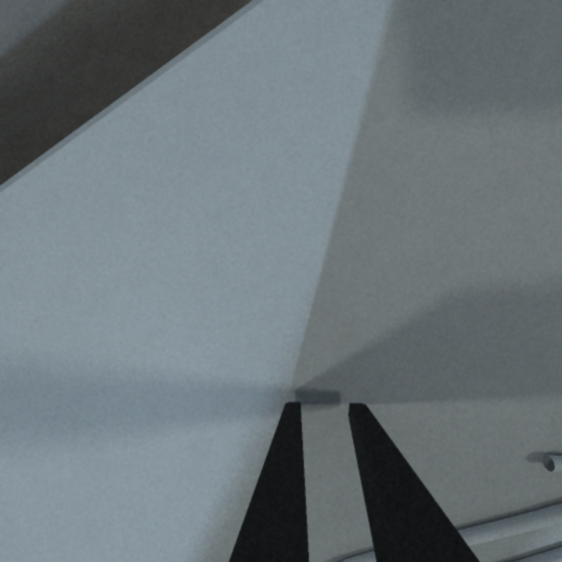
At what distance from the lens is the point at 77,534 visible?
0.370ft

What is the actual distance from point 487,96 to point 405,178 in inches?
0.91

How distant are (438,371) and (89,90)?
1.702 ft

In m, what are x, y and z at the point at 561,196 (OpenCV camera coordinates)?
(0.068, -0.020, 0.075)

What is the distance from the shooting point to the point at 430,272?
82 millimetres

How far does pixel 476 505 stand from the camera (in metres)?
0.11

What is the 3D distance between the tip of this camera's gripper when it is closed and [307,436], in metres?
0.01

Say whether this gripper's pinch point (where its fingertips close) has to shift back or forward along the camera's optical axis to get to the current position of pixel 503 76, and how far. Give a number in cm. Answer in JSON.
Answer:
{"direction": "back", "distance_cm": 2.3}

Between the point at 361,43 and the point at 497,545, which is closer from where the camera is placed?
the point at 361,43

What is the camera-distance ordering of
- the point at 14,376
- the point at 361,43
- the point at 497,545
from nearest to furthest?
the point at 361,43 → the point at 14,376 → the point at 497,545

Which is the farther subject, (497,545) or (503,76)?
(497,545)

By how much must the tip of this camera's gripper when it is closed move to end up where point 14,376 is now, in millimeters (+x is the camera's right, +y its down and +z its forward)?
(-90, -9, 1)

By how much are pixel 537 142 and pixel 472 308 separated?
0.04 m

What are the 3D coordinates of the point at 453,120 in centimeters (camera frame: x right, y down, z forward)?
(3.9, -3.6, 7.0)

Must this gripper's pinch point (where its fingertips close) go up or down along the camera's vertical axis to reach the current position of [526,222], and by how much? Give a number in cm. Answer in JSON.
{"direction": "up", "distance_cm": 5.1}

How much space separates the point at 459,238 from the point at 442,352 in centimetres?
3.3

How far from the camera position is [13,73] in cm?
31.3

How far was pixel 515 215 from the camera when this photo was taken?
77mm

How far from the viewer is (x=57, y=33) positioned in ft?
0.98

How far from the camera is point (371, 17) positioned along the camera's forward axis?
2.52 inches

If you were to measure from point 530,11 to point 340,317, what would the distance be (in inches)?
3.02

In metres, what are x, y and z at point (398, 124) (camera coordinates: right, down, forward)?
(0.027, -0.035, 0.070)

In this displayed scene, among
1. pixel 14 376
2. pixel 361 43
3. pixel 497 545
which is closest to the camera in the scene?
pixel 361 43

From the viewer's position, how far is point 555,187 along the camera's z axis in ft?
0.24

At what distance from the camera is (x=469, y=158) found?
73 millimetres

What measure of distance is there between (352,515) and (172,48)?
0.55 metres
